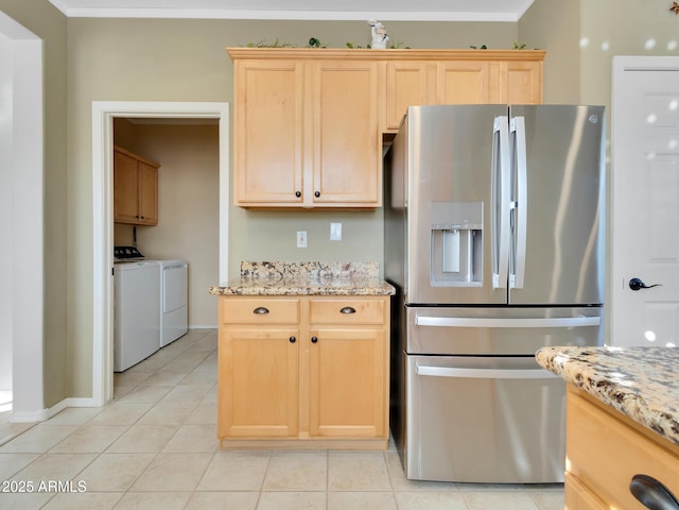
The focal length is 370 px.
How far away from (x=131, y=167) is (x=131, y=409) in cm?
278

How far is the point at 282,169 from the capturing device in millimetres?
2254

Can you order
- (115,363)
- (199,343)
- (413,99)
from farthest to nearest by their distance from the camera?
(199,343) → (115,363) → (413,99)

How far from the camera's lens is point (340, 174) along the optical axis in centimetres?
226

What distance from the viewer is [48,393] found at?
97.4 inches

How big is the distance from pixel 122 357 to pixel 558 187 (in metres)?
3.64

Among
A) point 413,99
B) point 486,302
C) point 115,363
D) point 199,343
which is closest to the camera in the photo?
point 486,302

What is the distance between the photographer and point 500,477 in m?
1.77

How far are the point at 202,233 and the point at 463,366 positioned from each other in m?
4.11

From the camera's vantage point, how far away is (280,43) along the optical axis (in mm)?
2594

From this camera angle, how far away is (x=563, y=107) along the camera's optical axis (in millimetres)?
1729

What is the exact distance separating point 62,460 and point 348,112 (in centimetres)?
252

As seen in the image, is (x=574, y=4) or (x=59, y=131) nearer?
(x=574, y=4)

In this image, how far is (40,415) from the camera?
2.43 m

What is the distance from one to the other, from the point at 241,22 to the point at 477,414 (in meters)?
2.84

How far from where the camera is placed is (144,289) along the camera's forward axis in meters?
3.76

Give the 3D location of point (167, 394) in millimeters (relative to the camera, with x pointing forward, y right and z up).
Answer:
(2883, -1342, -1086)

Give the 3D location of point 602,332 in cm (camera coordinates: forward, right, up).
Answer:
(177, 126, -37)

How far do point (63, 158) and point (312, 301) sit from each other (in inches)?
82.1

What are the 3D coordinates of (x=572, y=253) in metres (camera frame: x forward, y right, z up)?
(1.74, 1.10, 0.01)

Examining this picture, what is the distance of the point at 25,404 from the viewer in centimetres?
242

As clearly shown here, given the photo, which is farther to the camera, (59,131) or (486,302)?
(59,131)

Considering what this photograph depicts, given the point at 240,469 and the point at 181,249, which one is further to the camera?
the point at 181,249
